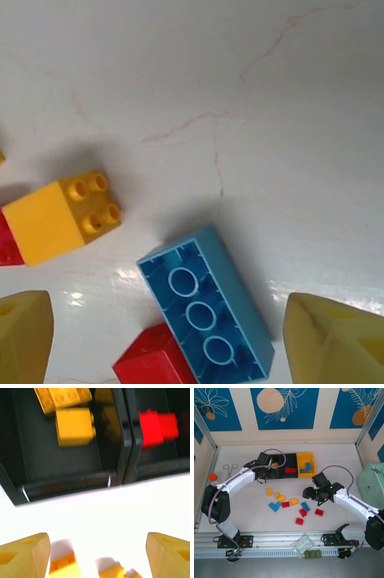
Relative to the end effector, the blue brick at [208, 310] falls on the right.
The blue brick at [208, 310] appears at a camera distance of 17.1 centimetres.
